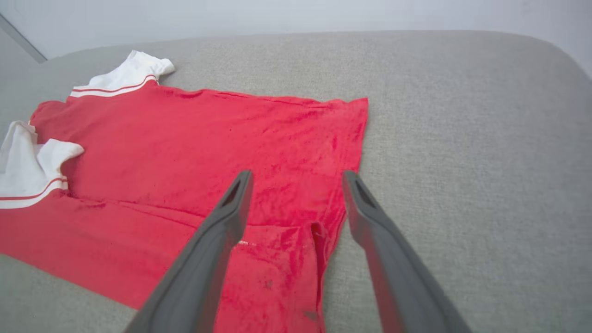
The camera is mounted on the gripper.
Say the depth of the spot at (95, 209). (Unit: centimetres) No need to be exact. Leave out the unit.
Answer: 22
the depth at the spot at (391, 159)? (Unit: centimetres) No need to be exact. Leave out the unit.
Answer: 21
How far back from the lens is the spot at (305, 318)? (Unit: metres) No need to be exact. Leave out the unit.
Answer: 0.14
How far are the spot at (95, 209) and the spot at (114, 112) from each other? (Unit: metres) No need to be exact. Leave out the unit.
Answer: 0.16
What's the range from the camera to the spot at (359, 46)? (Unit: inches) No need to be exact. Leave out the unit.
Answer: 13
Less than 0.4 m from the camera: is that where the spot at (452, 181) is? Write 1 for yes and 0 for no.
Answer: 1
